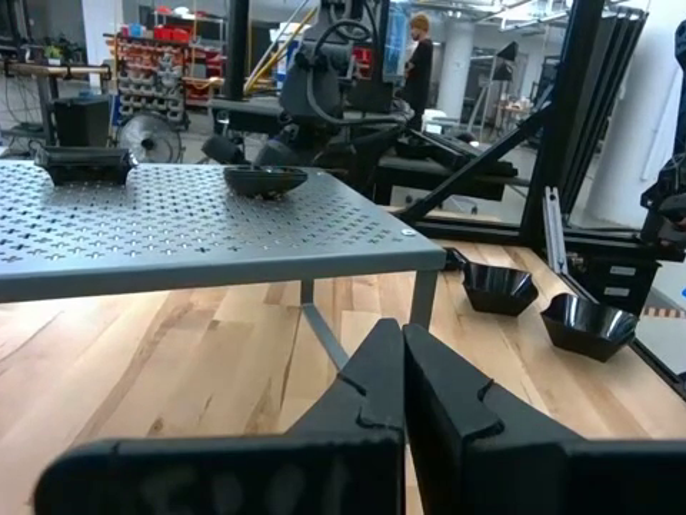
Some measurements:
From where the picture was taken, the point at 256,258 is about two hundred thirty-three millimetres away.
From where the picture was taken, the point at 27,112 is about three thousand three hundred seventy-five millimetres away.
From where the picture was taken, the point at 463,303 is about five hundred fifty-four millimetres away.
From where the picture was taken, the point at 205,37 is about three thousand two hundred ninety-eight millimetres away.
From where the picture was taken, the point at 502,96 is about three thousand four hundred sixty millimetres away.
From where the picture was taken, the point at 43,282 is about two hundred millimetres away.
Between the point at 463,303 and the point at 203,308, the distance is two hundred ninety-nine millimetres.
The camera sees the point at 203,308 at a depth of four hundred ninety-one millimetres.
